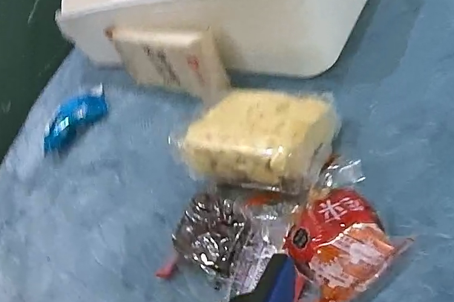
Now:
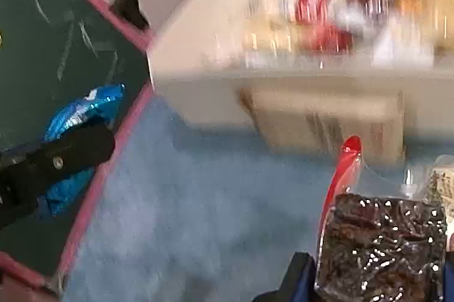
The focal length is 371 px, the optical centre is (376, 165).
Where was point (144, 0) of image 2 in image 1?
out of view
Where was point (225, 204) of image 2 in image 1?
[91, 132]
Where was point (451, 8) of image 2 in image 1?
out of view
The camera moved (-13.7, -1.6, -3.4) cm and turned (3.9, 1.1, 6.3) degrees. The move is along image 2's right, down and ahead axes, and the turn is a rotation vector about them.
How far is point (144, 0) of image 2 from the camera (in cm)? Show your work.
Same point in image 1: out of view, so can't triangulate
Estimated depth ~ 86.6 cm
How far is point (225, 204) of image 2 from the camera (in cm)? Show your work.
Same point in image 1: (91, 132)
Lens distortion: too large to triangulate
Estimated depth ~ 29.1 cm
